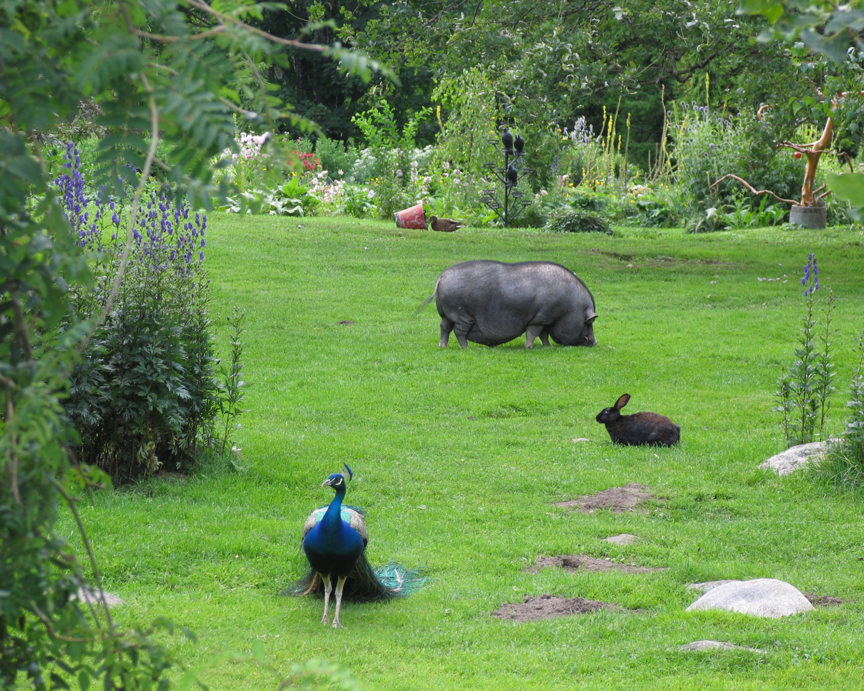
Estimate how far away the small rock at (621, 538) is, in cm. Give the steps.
Opposite edges: (604, 538), (638, 538)
Actual size ≈ 24.7 cm
Size in the image = 638 - 604 = 34 px
Focal length ≈ 1920 px
Distance = focal length × actual size / size in the image = 1920 × 24.7 / 34 = 1394.8 cm
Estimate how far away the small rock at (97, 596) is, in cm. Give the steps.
Opposite edges: (76, 593), (124, 602)
Actual size ≈ 26.8 cm
Size in the image = √((124 - 76)² + (602 - 593)²) = 49 px
Distance = focal length × actual size / size in the image = 1920 × 26.8 / 49 = 1050.1 cm
